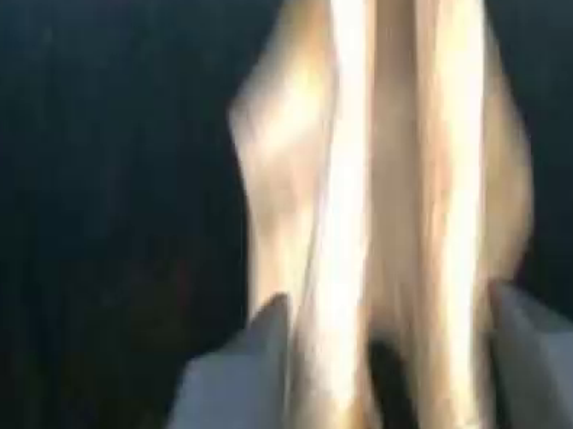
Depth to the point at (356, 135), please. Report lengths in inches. Roughly 5.1 in
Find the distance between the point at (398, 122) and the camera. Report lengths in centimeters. Roughly 13.8 cm
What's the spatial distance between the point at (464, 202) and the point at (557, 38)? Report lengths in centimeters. Roughly 11.3 cm
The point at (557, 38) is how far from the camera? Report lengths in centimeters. Roughly 21.9 cm
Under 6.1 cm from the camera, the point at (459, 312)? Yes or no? No
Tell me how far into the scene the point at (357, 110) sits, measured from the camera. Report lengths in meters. Roughly 0.132 m
